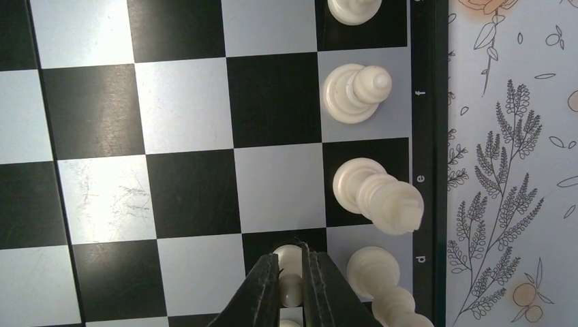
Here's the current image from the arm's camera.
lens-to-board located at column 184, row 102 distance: 4 inches
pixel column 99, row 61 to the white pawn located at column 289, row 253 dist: 4 inches
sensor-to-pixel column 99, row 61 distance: 4 inches
